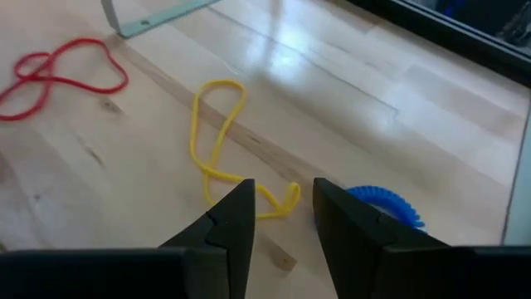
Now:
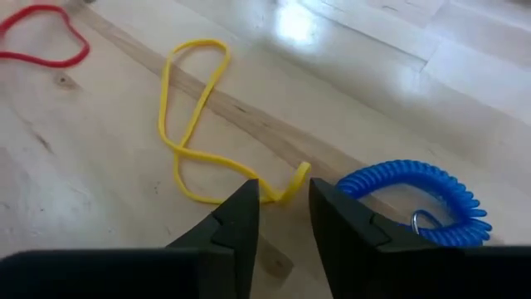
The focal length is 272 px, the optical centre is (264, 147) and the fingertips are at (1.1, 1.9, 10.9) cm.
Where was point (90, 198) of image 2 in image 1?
[136, 206]
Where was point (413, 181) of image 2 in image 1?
[377, 203]
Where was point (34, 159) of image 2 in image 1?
[87, 168]
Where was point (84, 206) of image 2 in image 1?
[130, 211]
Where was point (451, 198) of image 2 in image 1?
[406, 218]
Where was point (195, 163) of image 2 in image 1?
[220, 181]
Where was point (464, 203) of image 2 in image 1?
[414, 223]
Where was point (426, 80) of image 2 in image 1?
[398, 126]
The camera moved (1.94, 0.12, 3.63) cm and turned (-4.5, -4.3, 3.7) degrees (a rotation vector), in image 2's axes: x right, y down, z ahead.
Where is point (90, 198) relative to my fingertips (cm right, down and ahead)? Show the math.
In image 1: (136, 206)
Lens distortion: small
Without the rotation = (136, 206) rotated by (4.5, 4.3, -3.7) degrees = (165, 190)
Disparity in x = 165 - 90 = 75 px
Pixels from centre = 165 - 264 = -99 px
Depth = (focal length × move right - pixels from centre × move ahead) / disparity = (272 × 1.94 - (-99) × 3.63) / 75 = (527.68 - (-359.37)) / 75 = 887.05 / 75 = 11.8 cm
Right of the camera = (x - centre x) × depth / focal length = (90 - 264) × 11.8 / 272 = -7.5 cm
Down from the camera = (y - centre y) × depth / focal length = (198 - 147) × 11.8 / 272 = 2.2 cm
From the fingertips = (right, down, depth) - fingertips = (-7.5, 2.2, 11.8) - (1.1, 1.9, 10.9) = (-8.6, 0.3, 0.9) cm
Would the fingertips close on that exact spot? no
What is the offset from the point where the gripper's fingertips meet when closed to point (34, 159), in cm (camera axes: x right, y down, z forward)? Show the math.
In image 1: (87, 168)
Lens distortion: small
Without the rotation = (87, 168) rotated by (4.5, 4.3, -3.7) degrees = (116, 156)
Disparity in x = 116 - 34 = 82 px
Pixels from centre = 116 - 264 = -148 px
Depth = (focal length × move right - pixels from centre × move ahead) / disparity = (272 × 1.94 - (-148) × 3.63) / 82 = (527.68 - (-537.24)) / 82 = 1064.92 / 82 = 13.0 cm
Right of the camera ≈ -11.2 cm
Down from the camera ≈ 0.6 cm
From the fingertips = (right, down, depth) - fingertips = (-11.2, 0.6, 13.0) - (1.1, 1.9, 10.9) = (-12.3, -1.3, 2.1) cm
Would the fingertips close on that exact spot? no
